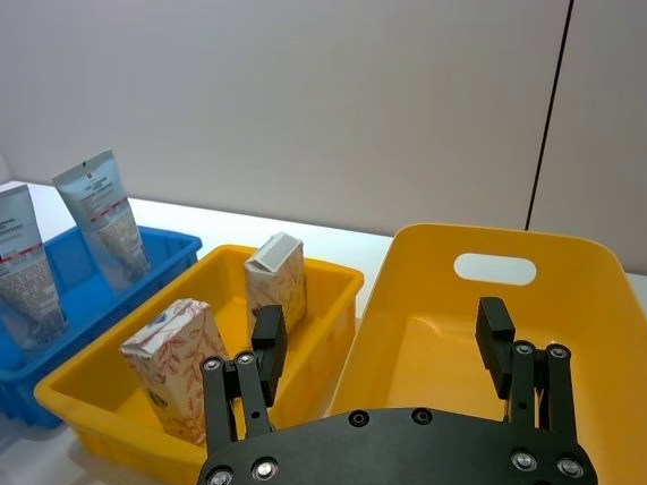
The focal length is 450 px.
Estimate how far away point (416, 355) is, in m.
0.460
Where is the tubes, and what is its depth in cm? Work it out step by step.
Pixel: (101, 210)
Endpoints: (83, 236), (132, 212)
Size in the image = √((132 - 83)² + (236 - 212)²) = 55 px
Real size ≈ 5.4 cm
Distance = focal length · real size / size in the image = 450 · 5.4 / 55 = 44.2 cm
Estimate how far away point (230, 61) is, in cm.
61.1
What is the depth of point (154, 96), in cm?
68.5
